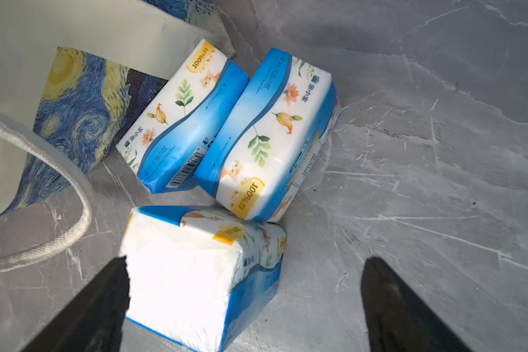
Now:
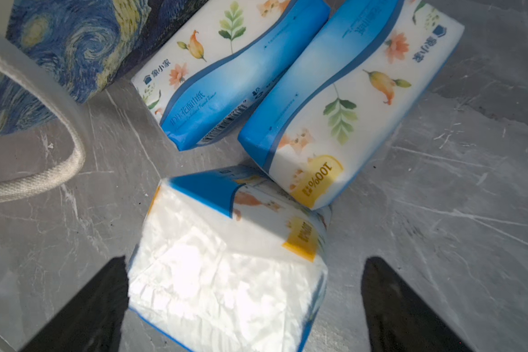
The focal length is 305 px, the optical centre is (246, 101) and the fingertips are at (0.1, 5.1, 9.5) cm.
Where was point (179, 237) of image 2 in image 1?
[144, 246]
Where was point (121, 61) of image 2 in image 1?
[113, 137]
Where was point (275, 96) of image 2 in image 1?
[217, 141]
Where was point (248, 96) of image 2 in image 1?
[200, 144]
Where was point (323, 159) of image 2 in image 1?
[251, 180]
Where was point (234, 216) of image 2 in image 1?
[181, 225]
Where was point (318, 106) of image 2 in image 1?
[244, 143]
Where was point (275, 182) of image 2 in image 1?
[226, 208]
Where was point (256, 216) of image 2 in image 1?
[197, 223]
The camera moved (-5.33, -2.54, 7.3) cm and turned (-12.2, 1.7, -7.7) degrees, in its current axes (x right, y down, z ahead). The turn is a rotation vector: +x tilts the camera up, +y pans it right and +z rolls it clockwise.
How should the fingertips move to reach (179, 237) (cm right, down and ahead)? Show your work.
Same point in image 1: (144, 246)
Lens distortion: small
With the camera's turn undone = (144, 246) rotated by (12.2, -1.7, 7.7) degrees = (128, 160)
Parallax in y = 160 − 237 = -77 px
Pixels from centre = 160 − 101 = 59 px
Depth = (focal length × move down − pixels from centre × move ahead) ÷ parallax = (305 × (-2.54) − 59 × 7.3) ÷ (-77) = (-774.7 − 430.7) ÷ (-77) = -1205.4 ÷ (-77) = 15.7 cm
Right of the camera ≈ -3.4 cm
Down from the camera ≈ 6.5 cm
Offset = (right, down, depth) − fingertips = (-3.4, 6.5, 15.7) − (0.1, 5.1, 9.5) = (-3.5, 1.4, 6.2) cm
Between the fingers? no
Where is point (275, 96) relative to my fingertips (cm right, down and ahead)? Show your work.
Same point in image 1: (217, 141)
Lens distortion: small
With the camera's turn undone = (217, 141) rotated by (12.2, -1.7, 7.7) degrees = (207, 71)
Parallax in x = 207 − 275 = -68 px
Pixels from centre = 207 − 246 = -39 px
Depth = (focal length × move right − pixels from centre × move ahead) ÷ parallax = (305 × (-5.33) − (-39) × 7.3) ÷ (-68) = (-1625.65 − (-284.7)) ÷ (-68) = -1340.95 ÷ (-68) = 19.7 cm
Right of the camera = (x − centre x) × depth ÷ focal length = (275 − 246) × 19.7 ÷ 305 = 1.9 cm
Down from the camera = (y − centre y) × depth ÷ focal length = (96 − 101) × 19.7 ÷ 305 = -0.3 cm
Offset = (right, down, depth) − fingertips = (1.9, -0.3, 19.7) − (0.1, 5.1, 9.5) = (1.8, -5.4, 10.2) cm
Between the fingers? no
